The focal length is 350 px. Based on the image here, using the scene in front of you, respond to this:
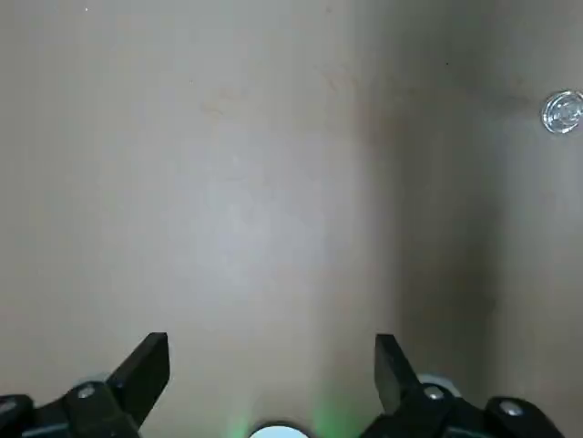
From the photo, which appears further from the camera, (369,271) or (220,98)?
(369,271)

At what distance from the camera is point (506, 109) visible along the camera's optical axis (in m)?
0.532

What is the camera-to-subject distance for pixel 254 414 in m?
0.685

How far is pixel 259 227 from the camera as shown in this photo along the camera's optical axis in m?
0.595

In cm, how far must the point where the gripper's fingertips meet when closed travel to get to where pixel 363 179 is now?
44.6

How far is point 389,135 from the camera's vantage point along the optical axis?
0.550 metres

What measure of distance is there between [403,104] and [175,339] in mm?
567

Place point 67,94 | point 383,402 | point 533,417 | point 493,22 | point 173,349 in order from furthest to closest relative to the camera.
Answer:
point 173,349
point 67,94
point 493,22
point 383,402
point 533,417

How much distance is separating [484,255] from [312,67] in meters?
0.412

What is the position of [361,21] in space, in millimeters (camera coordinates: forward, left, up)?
(513, -100, 296)

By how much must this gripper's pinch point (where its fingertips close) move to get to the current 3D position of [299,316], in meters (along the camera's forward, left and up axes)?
(0.475, -0.019, -0.113)

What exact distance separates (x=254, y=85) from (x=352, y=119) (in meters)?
0.161

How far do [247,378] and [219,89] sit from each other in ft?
1.688

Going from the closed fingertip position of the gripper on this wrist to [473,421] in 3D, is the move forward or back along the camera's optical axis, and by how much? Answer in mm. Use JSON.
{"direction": "back", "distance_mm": 63}

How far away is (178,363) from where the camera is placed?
2.186ft

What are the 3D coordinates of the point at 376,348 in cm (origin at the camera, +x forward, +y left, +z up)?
(13.9, -3.3, -4.9)

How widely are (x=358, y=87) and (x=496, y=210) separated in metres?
0.297

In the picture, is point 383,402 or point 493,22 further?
point 493,22

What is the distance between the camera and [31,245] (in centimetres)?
62.3

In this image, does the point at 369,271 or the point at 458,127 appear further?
the point at 369,271

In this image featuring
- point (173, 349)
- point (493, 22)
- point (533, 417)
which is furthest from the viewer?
point (173, 349)

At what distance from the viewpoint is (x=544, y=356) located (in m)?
0.626

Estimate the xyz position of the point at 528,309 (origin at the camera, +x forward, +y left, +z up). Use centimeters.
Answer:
(60.6, -40.8, -14.8)

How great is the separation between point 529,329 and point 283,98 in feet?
1.897

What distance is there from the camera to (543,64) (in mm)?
514

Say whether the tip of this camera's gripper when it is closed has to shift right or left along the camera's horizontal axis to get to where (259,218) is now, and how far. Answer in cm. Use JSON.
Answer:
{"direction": "left", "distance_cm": 4.8}

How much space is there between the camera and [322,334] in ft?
2.089
